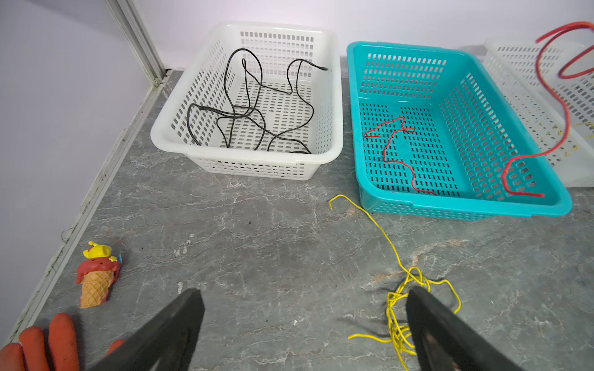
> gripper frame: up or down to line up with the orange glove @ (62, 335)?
Down
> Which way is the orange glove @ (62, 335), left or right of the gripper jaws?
Left
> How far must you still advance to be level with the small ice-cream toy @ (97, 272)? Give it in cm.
12.8 cm
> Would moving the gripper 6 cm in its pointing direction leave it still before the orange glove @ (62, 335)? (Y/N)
Y
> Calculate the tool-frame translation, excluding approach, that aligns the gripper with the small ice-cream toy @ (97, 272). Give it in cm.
Left 25.1 cm, then down 12.3 cm
